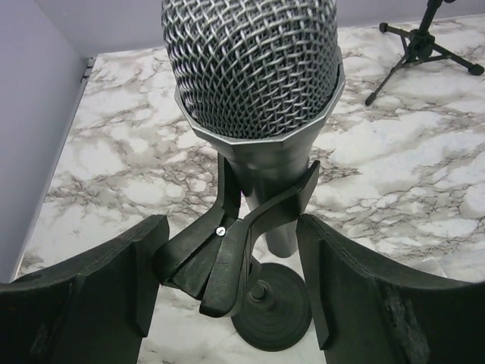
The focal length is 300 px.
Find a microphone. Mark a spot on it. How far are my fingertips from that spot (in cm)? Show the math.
Where the fingertips would meet: pixel (232, 223), depth ≈ 14.9 cm
Microphone: pixel (256, 64), depth ≈ 8.4 cm
Forward = object depth - fingertip depth = 8.4 - 14.9 = -6.5 cm
Right of the fingertips ≈ 0.9 cm
Down from the fingertips ≈ -5.3 cm
Straight-line distance = sqrt(forward^2 + right^2 + down^2) = sqrt((-6.5)^2 + 0.9^2 + (-5.3)^2) = 8.4 cm
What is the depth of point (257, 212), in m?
0.130
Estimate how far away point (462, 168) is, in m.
0.436
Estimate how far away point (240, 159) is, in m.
0.114
